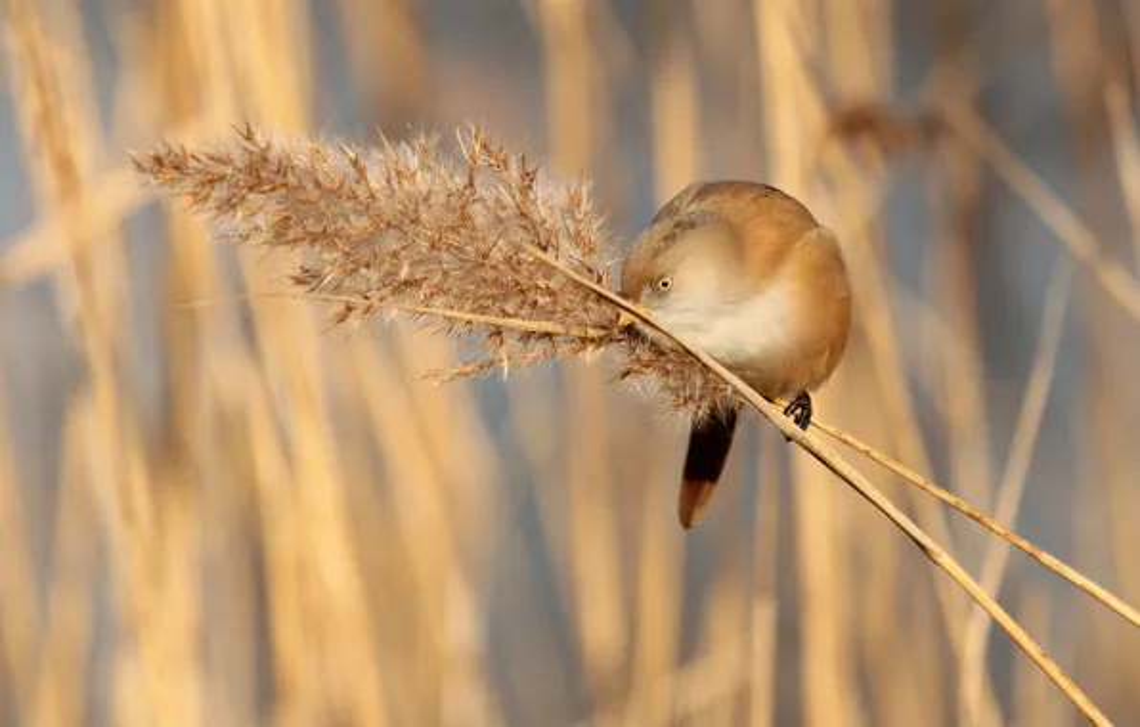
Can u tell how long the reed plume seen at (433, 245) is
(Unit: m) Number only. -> 0.147
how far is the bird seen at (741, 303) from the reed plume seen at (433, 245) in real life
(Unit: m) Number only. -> 0.161
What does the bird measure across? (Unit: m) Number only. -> 0.067
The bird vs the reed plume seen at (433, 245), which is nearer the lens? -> reed plume
